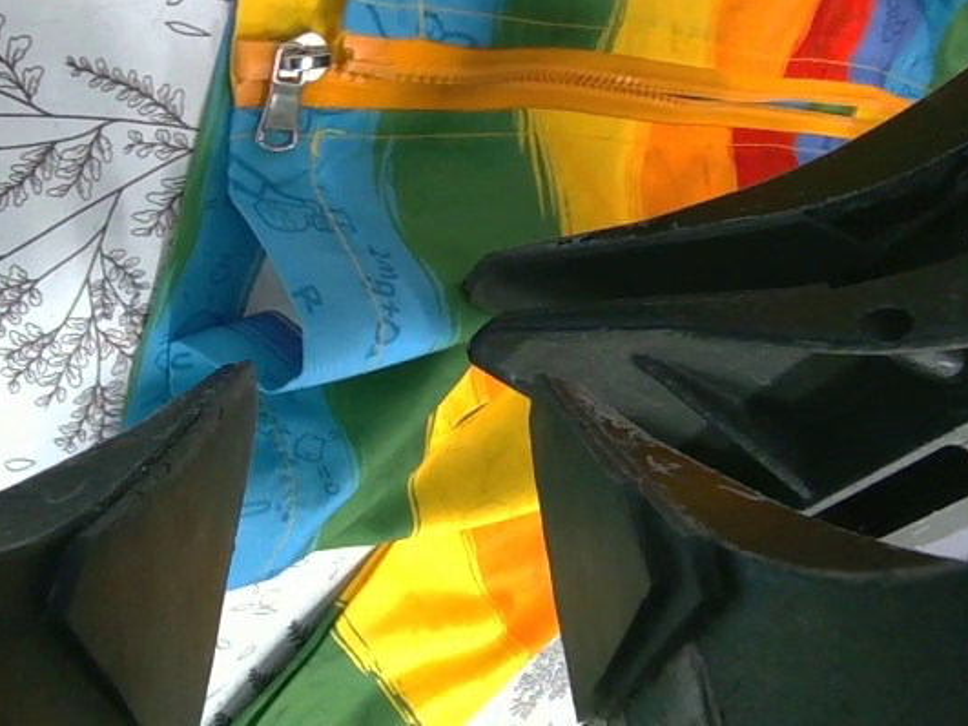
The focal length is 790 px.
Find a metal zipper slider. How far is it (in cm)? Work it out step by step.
Pixel: (305, 55)
Edges: (264, 146), (314, 33)
Apparent size = √((314 - 264)² + (146 - 33)²) = 124 px
Real size ≈ 2.6 cm
Depth = focal length · real size / apparent size = 790 · 2.6 / 124 = 16.6 cm
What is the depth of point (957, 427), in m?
0.142
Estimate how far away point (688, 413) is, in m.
0.169
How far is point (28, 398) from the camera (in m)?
0.168
